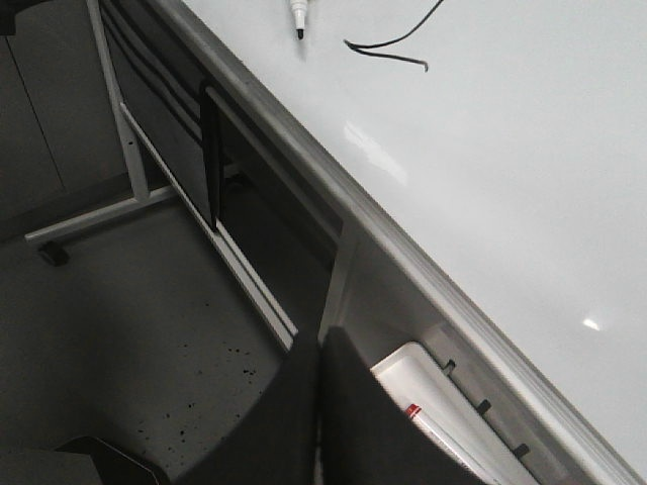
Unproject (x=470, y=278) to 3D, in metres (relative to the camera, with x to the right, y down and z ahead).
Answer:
(0.087, 0.028, 0.300)

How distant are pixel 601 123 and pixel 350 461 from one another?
0.275 meters

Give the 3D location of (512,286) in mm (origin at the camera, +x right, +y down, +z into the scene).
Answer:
(107, 32, 287)

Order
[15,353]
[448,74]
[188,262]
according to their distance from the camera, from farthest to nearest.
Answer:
[188,262] → [15,353] → [448,74]

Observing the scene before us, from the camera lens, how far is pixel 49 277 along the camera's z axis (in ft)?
4.168

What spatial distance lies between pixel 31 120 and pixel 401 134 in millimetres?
1031

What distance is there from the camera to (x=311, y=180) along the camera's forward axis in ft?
1.243

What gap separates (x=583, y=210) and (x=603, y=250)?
0.078 ft

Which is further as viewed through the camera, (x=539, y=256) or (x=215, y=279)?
(x=215, y=279)

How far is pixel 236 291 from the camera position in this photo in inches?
50.86

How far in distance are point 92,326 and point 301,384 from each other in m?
1.261

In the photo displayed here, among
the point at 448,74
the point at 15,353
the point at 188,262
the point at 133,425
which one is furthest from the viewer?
the point at 188,262

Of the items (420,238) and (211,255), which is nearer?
(420,238)

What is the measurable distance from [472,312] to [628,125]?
0.133 metres

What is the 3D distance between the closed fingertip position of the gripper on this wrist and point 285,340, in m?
0.638

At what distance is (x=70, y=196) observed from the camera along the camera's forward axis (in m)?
1.295

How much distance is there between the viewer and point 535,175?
291mm

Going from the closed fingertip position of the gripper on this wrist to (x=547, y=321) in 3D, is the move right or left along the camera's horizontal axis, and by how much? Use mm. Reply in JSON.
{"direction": "right", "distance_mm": 121}

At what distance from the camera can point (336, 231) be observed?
463 millimetres

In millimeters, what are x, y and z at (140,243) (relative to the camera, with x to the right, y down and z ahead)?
(-513, 30, 1361)

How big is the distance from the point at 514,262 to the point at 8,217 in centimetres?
131.7

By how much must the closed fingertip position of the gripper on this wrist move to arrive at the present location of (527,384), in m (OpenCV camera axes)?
(0.109, 0.052, 0.157)

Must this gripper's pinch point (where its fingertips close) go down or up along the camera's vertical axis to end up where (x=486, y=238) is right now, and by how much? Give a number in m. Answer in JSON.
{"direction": "up", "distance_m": 0.028}

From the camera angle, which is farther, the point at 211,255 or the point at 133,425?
the point at 211,255

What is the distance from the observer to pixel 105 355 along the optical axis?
1.154 m

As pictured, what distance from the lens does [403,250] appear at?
1.066 feet

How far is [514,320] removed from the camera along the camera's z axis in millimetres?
284
